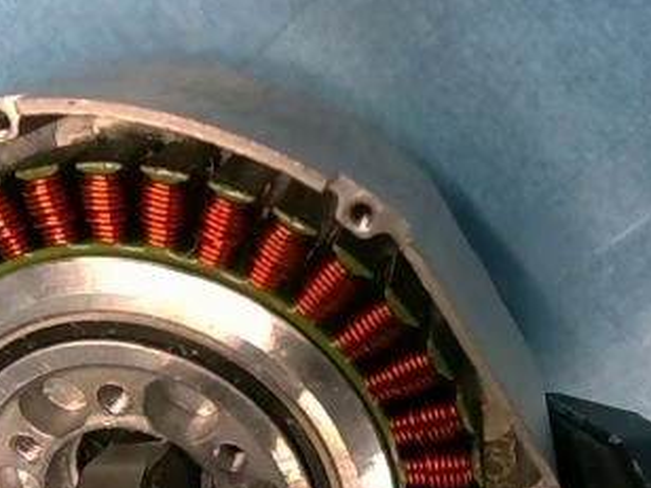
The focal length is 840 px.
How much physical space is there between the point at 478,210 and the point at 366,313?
2.5cm

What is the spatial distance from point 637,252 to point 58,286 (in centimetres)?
6.9

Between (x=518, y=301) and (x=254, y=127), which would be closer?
(x=254, y=127)

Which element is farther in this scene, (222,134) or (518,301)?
(518,301)

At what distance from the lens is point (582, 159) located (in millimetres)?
102

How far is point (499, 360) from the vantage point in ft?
0.30

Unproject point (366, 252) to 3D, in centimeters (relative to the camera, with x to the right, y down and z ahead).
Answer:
(0.5, 0.1, 9.1)

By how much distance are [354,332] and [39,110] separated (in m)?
0.04

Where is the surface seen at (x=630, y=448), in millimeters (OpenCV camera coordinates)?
(31, 21, 85)

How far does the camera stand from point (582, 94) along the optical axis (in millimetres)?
99

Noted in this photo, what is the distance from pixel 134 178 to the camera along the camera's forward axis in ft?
0.30

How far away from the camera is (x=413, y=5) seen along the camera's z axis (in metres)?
0.10

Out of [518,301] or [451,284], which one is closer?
[451,284]

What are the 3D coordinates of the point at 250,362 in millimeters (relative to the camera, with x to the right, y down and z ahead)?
(-8, 13, 91)

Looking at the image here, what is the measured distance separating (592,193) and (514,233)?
0.034 feet

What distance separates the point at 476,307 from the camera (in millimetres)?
92

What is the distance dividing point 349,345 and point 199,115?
0.03 meters

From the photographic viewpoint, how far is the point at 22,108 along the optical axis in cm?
8.9

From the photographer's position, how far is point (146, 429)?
95 mm

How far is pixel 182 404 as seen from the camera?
9.6 centimetres
